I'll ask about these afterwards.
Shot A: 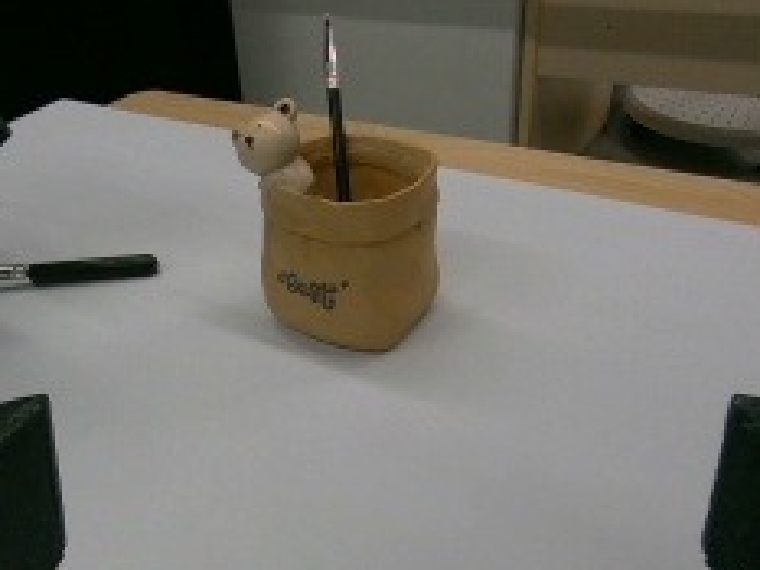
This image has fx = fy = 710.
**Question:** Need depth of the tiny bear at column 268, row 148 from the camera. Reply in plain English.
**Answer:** It's 29.0 cm away.

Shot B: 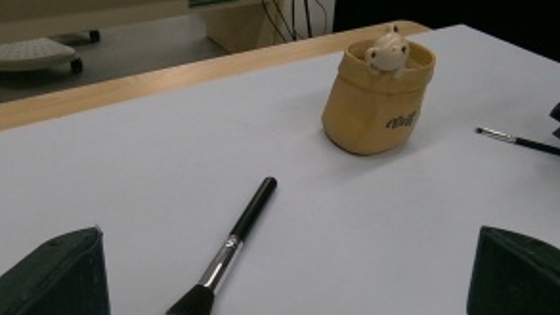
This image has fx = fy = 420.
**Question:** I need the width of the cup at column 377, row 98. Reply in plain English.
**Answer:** Approximately 7.3 cm.

